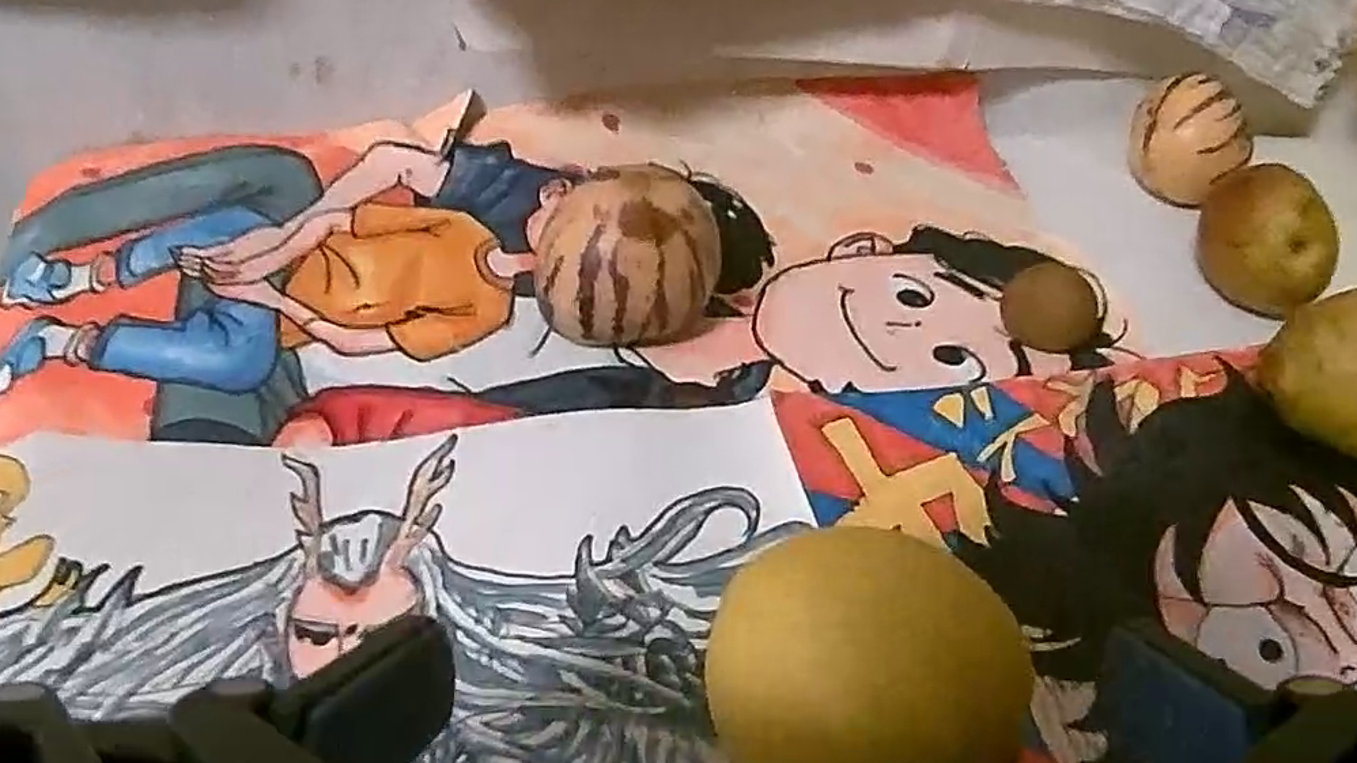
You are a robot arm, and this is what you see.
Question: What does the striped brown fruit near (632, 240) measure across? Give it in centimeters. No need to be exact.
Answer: Roughly 5 cm.

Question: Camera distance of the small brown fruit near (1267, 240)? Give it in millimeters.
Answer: Close to 307 mm.

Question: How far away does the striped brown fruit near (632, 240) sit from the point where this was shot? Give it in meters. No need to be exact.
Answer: Looks like 0.26 m.

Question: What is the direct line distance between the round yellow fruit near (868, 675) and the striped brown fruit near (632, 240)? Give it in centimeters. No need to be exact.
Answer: About 14 cm.

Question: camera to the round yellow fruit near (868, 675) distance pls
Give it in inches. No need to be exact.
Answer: That's 6 in.

